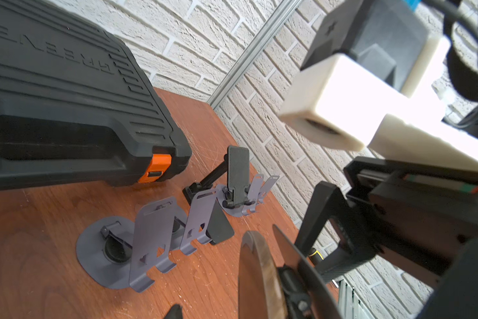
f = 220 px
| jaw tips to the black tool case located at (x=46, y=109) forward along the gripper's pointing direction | 6.6 in. |
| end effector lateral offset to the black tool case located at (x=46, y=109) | Left: 7.4 in. |
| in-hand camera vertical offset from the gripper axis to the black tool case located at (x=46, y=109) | Up: 2.0 in. |
